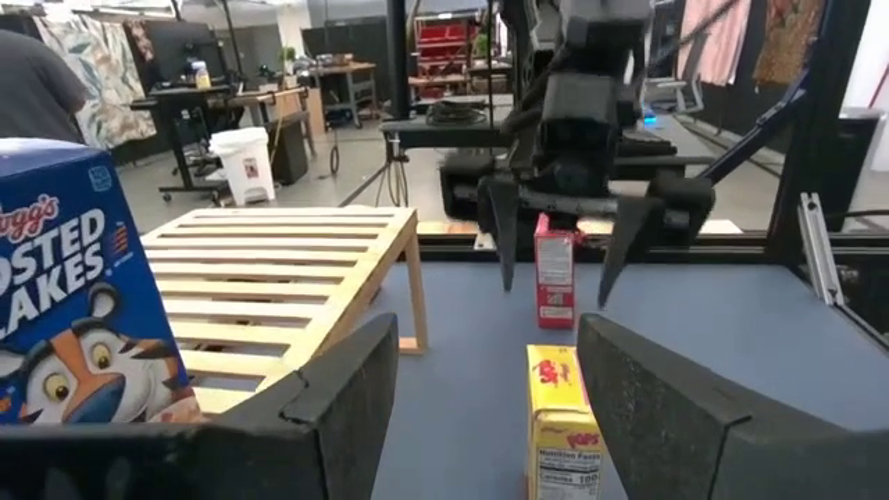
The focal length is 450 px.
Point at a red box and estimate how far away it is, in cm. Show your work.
Location: (553, 242)
Opposite edges: (536, 271), (572, 271)
Span in the image = 572 - 536 = 36 px
Physical span ~ 3.9 cm
Distance from the camera = focal length * physical span / span in the image = 450 * 3.9 / 36 = 48.8 cm
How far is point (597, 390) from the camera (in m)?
0.094
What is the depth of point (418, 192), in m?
3.701
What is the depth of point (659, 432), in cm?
7.2
